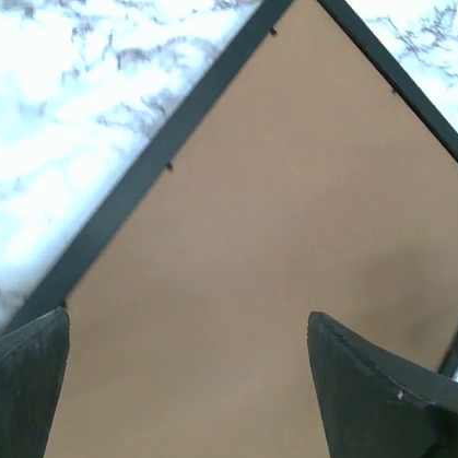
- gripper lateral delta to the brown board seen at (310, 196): right by 4 inches
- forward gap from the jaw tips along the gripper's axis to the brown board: 7 inches
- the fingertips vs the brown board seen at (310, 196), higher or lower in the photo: lower
